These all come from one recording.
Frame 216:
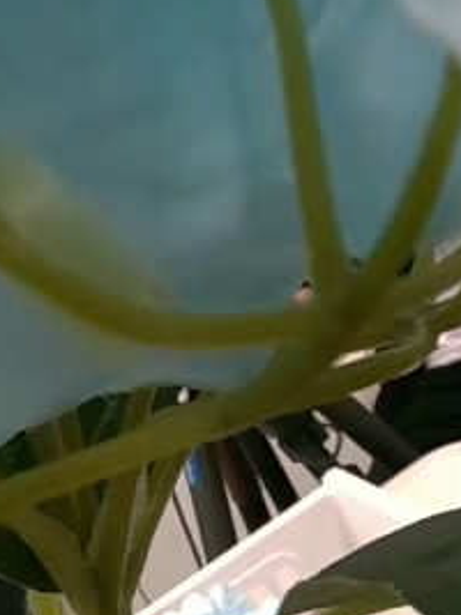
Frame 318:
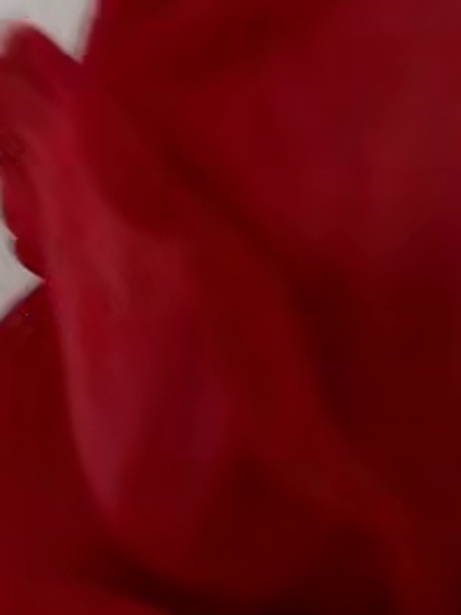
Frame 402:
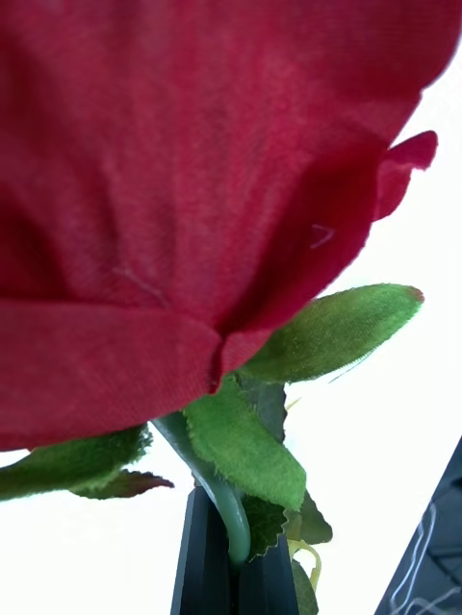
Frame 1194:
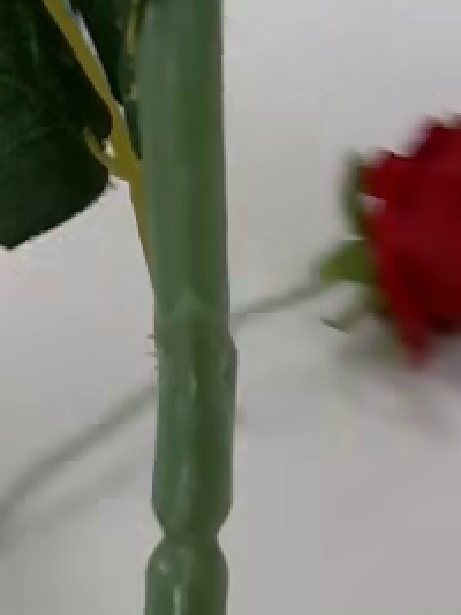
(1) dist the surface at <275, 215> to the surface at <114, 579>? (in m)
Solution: The distance is about 0.203 metres.
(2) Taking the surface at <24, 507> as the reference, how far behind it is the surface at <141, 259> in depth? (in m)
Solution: Just about 0.076 metres.
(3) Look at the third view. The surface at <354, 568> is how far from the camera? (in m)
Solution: It's 0.283 metres away.
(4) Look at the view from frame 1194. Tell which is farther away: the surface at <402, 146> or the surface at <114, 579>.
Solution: The surface at <402, 146> is further.
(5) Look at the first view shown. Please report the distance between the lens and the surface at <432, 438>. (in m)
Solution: Somewhere near 1.409 metres.
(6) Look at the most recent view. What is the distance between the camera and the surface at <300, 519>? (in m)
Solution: It's about 0.355 metres away.
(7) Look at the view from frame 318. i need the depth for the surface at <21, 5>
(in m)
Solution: It's roughly 0.088 metres from the lens.
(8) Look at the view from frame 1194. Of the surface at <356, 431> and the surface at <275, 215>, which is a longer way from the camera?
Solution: The surface at <275, 215> is deeper.
